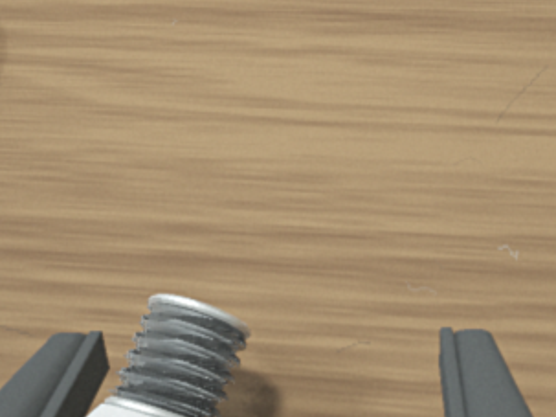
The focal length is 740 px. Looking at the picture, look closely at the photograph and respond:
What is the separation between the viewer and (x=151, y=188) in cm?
22.9

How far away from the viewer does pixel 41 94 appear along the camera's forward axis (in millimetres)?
256

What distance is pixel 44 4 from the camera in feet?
0.903

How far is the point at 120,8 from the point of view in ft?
0.876

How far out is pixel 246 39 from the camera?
248 millimetres

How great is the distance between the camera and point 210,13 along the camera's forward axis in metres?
0.257
